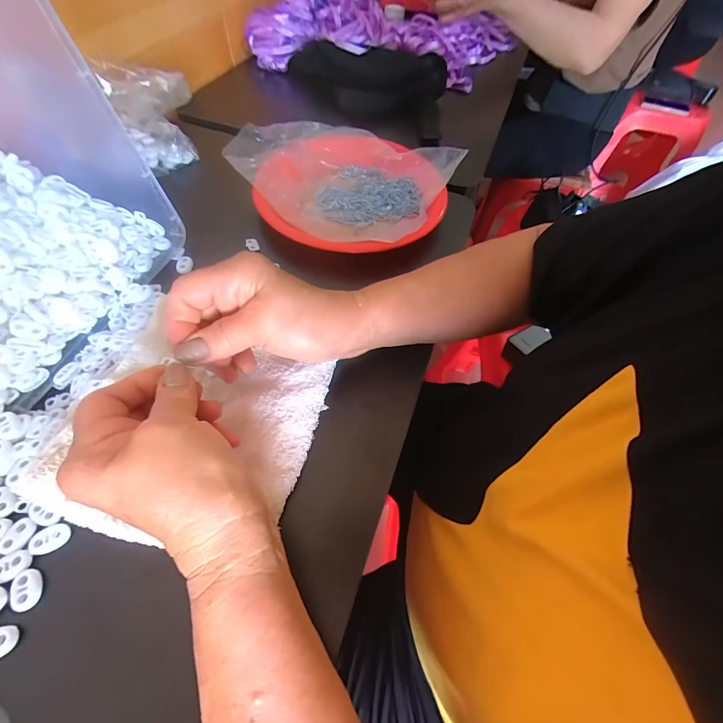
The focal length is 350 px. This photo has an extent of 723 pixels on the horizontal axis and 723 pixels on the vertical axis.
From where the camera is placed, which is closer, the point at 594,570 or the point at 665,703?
the point at 665,703

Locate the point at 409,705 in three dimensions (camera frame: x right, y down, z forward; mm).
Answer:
(46, 332, 339)

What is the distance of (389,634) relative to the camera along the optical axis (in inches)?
15.47

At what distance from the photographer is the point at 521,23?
0.668 meters

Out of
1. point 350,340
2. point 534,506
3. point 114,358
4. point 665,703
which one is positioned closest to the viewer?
point 665,703

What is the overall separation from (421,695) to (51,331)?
0.482m

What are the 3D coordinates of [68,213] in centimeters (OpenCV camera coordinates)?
(-28.0, -14.2, 33.6)

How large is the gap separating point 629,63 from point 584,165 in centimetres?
25.7

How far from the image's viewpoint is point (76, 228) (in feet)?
1.085

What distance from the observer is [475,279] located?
0.993 feet

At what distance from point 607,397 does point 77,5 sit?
73.5cm

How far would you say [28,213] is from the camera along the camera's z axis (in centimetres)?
31.8

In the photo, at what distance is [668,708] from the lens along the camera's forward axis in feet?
0.404

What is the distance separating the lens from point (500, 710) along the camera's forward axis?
0.559 feet

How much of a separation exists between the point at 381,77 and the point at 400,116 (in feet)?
0.227

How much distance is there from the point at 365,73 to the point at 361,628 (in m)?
0.811

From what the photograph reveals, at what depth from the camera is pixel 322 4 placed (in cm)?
56.4

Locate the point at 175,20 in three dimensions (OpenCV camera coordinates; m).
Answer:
(-0.345, -0.632, 0.650)

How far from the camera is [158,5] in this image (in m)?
0.628

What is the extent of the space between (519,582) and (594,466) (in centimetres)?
7.6

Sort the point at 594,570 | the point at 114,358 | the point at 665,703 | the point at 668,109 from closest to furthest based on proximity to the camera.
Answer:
the point at 665,703
the point at 594,570
the point at 114,358
the point at 668,109

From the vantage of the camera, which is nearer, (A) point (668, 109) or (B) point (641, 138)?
(A) point (668, 109)
